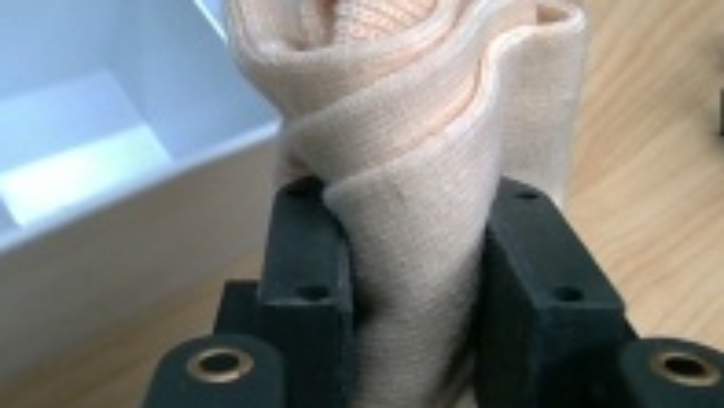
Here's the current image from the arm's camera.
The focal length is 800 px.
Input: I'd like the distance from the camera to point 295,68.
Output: 8.3 cm
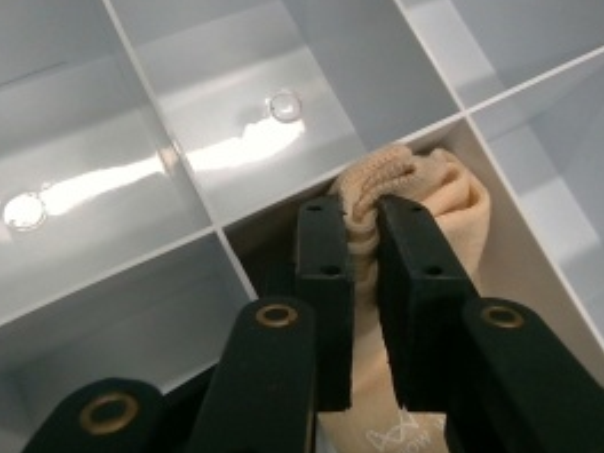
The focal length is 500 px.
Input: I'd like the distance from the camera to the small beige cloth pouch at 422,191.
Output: 9.5 cm
